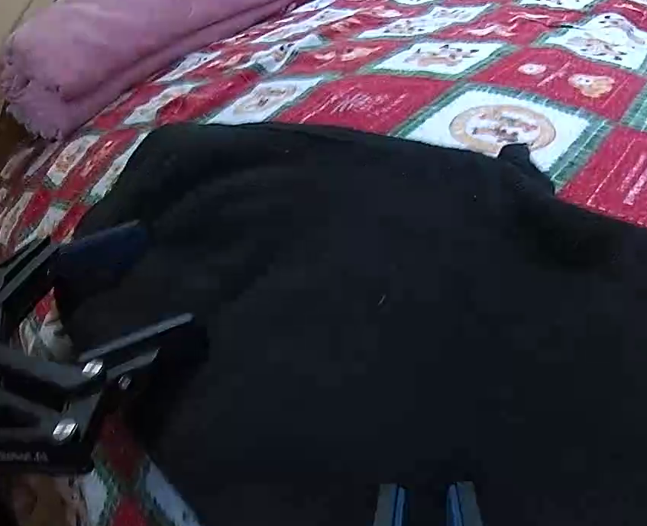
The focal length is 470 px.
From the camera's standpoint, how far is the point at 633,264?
11.5 centimetres

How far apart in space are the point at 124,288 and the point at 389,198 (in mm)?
140

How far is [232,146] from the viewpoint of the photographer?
23.6 cm

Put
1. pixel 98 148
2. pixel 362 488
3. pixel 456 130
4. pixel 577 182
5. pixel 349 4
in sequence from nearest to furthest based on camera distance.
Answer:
pixel 362 488 < pixel 577 182 < pixel 456 130 < pixel 98 148 < pixel 349 4

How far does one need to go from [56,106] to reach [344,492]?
0.685 metres

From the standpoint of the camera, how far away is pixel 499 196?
150mm

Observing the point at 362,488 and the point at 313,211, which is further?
the point at 313,211

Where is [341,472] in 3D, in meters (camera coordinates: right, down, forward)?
(0.004, 0.057, 0.120)

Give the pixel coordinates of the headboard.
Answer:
(33, 2)

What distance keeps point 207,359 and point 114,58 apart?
1.950ft

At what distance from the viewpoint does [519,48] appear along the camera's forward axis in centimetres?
30.7

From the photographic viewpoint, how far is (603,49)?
0.295 m

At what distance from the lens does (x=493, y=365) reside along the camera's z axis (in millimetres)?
119

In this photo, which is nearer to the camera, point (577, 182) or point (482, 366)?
point (482, 366)

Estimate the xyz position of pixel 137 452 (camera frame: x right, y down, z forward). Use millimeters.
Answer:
(-82, 74, 177)

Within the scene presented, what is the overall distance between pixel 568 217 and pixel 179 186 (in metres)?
0.193

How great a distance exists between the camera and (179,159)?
0.839ft

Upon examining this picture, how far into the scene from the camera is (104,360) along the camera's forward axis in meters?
0.156
